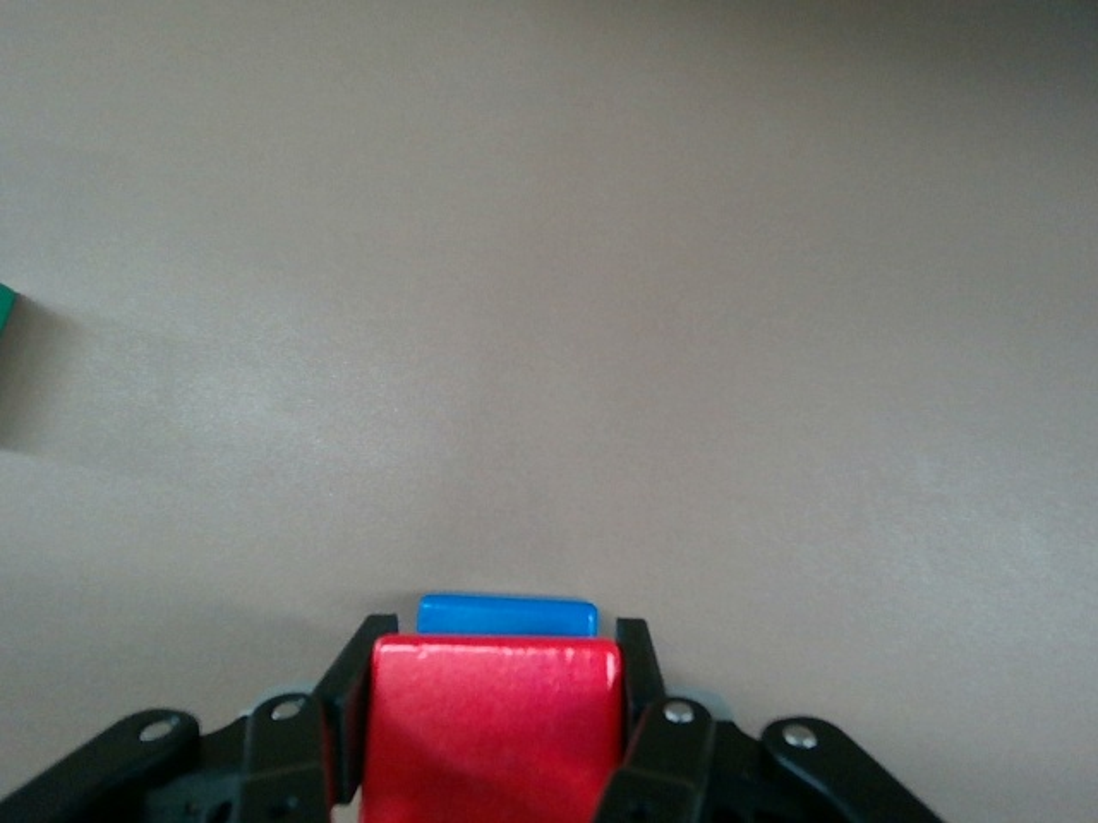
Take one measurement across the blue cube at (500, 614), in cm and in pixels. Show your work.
Physical size ≈ 5.0 cm
Opposite edges: (417, 613), (599, 617)
Size in the image = √((599 - 417)² + (617 - 613)²) = 182 px
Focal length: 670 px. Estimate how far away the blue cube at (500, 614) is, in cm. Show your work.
Depth = focal length × physical size / size in the image = 670 × 5.0 / 182 = 18.4 cm
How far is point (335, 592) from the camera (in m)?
0.225
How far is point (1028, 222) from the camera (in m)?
0.269
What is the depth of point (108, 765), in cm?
10.0
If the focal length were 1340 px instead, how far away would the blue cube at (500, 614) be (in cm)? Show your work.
Depth = focal length × physical size / size in the image = 1340 × 5.0 / 182 = 36.8 cm
